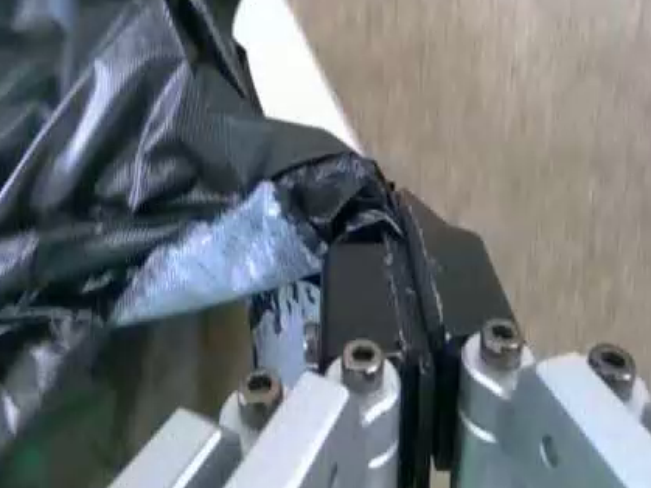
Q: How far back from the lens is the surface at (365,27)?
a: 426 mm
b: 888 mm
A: a
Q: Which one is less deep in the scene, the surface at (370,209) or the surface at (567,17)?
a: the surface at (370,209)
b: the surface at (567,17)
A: a
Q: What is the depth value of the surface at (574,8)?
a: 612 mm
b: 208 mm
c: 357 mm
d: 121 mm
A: c
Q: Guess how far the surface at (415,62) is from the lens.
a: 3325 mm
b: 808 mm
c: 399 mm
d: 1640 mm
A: c
